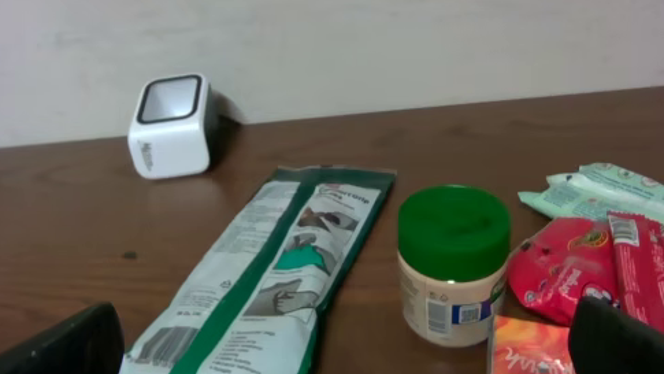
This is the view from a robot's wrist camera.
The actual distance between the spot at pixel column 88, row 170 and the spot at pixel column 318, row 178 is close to 33.1 cm.
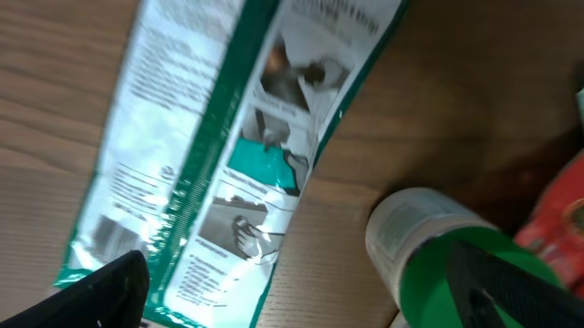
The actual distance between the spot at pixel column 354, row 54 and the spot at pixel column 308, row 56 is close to 2.9 cm.
